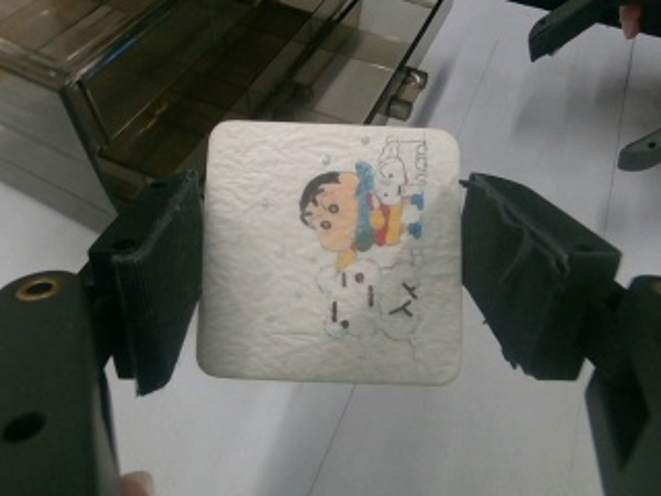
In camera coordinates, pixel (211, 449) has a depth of 180 millimeters.
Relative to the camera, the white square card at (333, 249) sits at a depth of 94 millimeters.
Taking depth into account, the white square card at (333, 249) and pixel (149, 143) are 133 millimeters apart.
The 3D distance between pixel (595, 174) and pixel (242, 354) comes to 271 millimeters.
